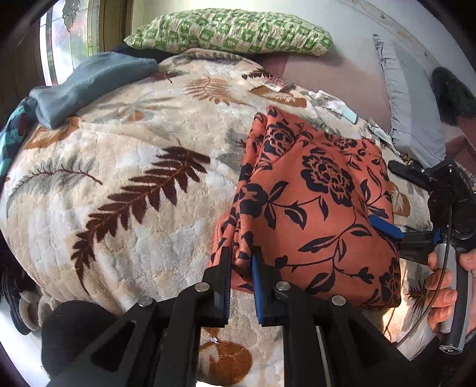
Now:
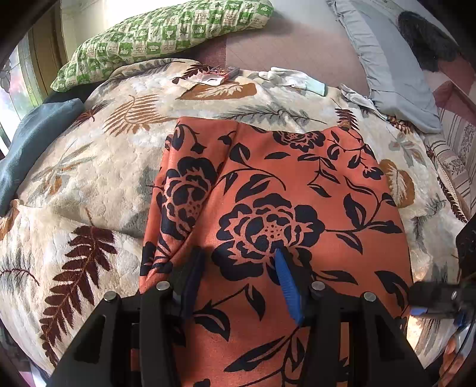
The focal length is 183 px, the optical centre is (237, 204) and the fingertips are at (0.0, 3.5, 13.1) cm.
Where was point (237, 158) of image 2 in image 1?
[306, 136]
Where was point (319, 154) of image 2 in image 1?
[352, 151]
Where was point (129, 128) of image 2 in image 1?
[210, 98]
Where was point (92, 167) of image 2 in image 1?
[178, 114]
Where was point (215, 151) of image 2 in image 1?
[293, 128]
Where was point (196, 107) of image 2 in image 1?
[264, 102]
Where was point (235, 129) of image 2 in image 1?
[304, 124]
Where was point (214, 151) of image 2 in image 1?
[293, 128]
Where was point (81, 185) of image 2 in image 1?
[169, 122]
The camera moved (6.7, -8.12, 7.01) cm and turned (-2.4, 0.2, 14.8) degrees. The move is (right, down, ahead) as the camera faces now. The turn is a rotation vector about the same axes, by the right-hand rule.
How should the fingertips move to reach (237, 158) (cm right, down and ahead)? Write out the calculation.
Same point in image 1: (306, 136)
Lens distortion: too large to triangulate
Depth by eye ≈ 15.3 cm
Right of the camera ≈ 0.0 cm
Down from the camera ≈ -4.0 cm
Offset = (right, down, depth) - fingertips = (0.0, -4.0, 15.3) - (0.0, 3.5, 13.1) = (0.0, -7.5, 2.2) cm
Between the fingers? no
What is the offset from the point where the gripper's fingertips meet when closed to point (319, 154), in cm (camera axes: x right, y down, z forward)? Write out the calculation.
Same point in image 1: (352, 151)
Lens distortion: too large to triangulate
Depth by eye ≈ 17.3 cm
Right of the camera ≈ 8.6 cm
Down from the camera ≈ -5.3 cm
Offset = (right, down, depth) - fingertips = (8.6, -5.3, 17.3) - (0.0, 3.5, 13.1) = (8.6, -8.8, 4.2) cm
Between the fingers? no
